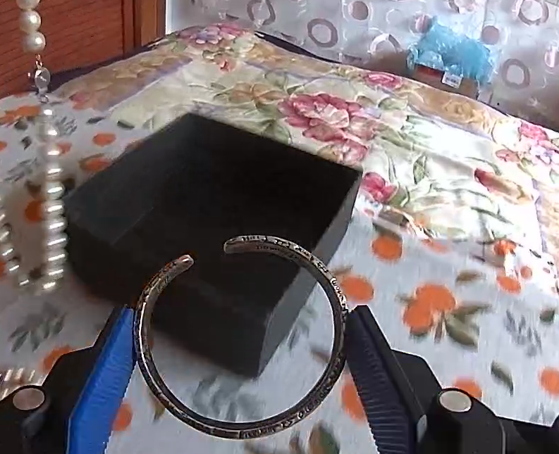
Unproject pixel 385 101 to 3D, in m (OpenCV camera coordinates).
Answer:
(0.308, -0.355, 1.179)

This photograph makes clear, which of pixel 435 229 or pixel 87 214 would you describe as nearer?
pixel 87 214

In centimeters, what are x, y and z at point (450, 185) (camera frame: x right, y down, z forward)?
(37.0, -8.6, 88.4)

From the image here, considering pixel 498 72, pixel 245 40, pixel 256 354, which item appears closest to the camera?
pixel 256 354

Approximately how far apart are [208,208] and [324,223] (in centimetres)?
8.0

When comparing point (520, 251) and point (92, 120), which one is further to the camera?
point (520, 251)

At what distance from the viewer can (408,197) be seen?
2.711 feet

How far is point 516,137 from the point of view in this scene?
1115 mm

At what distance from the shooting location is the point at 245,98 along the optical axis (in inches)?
42.79

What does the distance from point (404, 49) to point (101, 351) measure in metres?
2.053

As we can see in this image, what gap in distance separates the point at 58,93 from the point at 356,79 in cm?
84.2

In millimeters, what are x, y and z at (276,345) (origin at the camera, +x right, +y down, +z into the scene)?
(-1, 59, 213)

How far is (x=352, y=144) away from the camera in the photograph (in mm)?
953

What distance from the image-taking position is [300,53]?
136.9 cm

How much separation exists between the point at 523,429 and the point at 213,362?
16.3 cm

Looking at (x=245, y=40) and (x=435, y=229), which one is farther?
(x=245, y=40)

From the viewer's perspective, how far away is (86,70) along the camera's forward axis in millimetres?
993

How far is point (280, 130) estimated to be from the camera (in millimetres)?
969

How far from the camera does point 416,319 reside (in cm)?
24.7

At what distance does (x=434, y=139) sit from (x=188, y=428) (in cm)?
102.0

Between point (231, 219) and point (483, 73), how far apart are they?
1.777m

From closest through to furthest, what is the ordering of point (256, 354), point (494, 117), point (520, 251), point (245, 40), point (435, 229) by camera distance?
point (256, 354), point (520, 251), point (435, 229), point (494, 117), point (245, 40)

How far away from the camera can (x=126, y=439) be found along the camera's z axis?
17.4 centimetres
